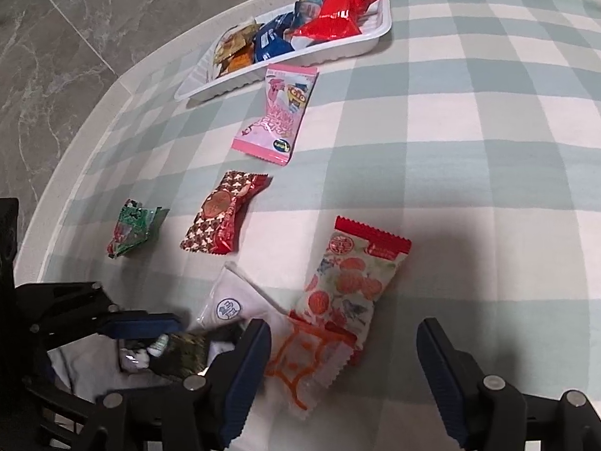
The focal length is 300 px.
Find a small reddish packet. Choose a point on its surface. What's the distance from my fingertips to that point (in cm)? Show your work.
Where the fingertips would meet: at (345, 329), depth ≈ 12.9 cm
Small reddish packet: at (361, 258), depth ≈ 15.8 cm
Forward = object depth - fingertip depth = 15.8 - 12.9 = 2.9 cm
Right of the fingertips ≈ 0.9 cm
Down from the fingertips ≈ -3.1 cm
Distance = sqrt(forward^2 + right^2 + down^2) = sqrt(2.9^2 + 0.9^2 + (-3.1)^2) = 4.3 cm
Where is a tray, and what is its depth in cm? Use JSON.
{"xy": [239, 79], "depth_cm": 28.1}
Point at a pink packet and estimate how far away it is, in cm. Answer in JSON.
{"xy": [269, 138], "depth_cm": 21.5}
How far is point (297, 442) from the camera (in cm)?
13.2
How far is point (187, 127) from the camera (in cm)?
30.8
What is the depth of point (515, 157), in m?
0.16
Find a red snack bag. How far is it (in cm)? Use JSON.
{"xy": [212, 231], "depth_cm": 19.1}
